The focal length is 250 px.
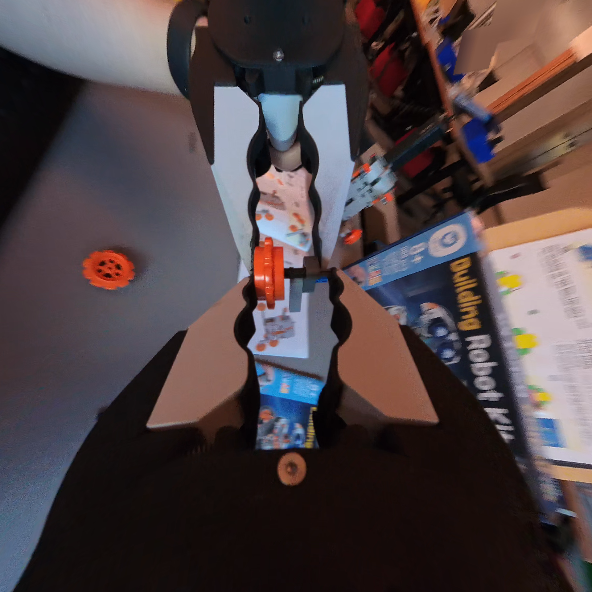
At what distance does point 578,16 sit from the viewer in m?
3.86

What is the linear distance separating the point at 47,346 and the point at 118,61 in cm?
24.4

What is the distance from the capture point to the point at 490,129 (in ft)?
6.17

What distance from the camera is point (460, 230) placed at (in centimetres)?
32.0

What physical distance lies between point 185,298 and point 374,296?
27.8 centimetres

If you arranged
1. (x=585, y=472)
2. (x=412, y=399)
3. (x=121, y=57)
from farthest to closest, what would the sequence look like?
(x=585, y=472) > (x=121, y=57) > (x=412, y=399)

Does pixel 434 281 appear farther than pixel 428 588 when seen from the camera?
Yes

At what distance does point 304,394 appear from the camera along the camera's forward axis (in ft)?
1.15

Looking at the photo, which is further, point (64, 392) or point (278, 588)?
point (64, 392)

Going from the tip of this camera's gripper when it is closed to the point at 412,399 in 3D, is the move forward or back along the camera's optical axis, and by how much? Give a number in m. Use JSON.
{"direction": "back", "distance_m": 0.085}

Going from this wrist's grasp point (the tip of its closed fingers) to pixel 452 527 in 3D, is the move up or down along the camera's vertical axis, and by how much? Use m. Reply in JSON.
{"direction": "down", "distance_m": 0.053}

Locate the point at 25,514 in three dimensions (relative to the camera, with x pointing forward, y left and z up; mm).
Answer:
(178, 194, -156)

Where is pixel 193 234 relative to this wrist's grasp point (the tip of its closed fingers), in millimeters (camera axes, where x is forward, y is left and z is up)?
(164, 129, 65)

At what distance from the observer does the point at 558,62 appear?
2.29 meters

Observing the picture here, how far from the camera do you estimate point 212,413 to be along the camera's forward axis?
0.06 meters

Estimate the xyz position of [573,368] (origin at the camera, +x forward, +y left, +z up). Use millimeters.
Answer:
(307, -343, -90)

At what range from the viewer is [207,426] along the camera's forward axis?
64mm

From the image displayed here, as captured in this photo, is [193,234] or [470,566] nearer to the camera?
[470,566]

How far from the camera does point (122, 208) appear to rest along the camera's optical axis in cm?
27.4

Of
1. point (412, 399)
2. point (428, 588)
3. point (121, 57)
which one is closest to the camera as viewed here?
point (428, 588)

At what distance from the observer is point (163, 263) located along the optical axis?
11.22 inches

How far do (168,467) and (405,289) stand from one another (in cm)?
36.2

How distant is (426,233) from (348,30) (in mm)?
279

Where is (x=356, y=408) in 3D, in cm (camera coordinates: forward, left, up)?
(6.7, -1.6, -3.1)

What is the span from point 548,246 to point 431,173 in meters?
3.07

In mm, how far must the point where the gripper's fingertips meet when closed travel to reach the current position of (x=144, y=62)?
224

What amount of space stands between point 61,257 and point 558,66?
3.94 meters
